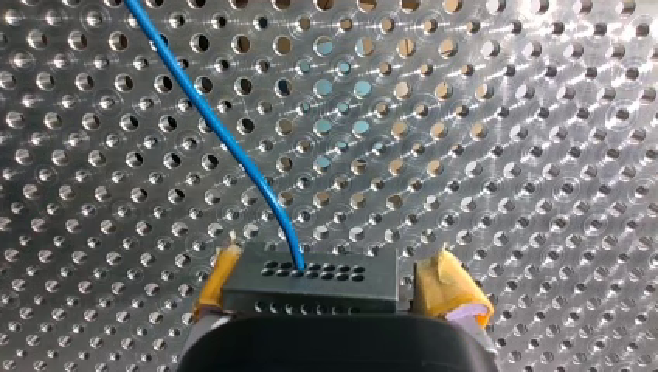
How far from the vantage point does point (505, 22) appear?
22.4cm

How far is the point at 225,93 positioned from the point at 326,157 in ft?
0.20

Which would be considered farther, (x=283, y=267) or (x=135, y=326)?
(x=135, y=326)

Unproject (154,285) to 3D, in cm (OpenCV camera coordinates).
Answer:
(-10.6, 5.2, 28.2)

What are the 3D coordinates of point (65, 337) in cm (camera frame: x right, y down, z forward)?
(-16.9, 8.8, 29.9)

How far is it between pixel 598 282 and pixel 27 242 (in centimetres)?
33.3

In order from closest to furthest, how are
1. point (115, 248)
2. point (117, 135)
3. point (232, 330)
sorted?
point (232, 330)
point (117, 135)
point (115, 248)

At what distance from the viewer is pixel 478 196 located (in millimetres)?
256

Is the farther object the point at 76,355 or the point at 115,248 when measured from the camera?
the point at 76,355

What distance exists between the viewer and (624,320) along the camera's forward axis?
28.2 centimetres

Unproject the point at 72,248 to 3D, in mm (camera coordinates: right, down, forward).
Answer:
(-150, 29, 273)

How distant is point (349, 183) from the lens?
254 millimetres

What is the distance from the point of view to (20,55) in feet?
0.77

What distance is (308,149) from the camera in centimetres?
24.8

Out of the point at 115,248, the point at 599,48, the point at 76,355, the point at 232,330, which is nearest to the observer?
the point at 232,330

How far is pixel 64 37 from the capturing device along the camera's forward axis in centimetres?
23.1

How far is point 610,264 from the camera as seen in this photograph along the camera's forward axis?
269mm

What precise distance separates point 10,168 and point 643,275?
0.36 m

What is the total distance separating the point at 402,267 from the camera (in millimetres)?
273

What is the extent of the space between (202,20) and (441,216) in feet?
0.53

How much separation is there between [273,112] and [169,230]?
0.09 meters

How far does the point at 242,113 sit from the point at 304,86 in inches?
1.40

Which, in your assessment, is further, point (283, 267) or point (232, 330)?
point (283, 267)
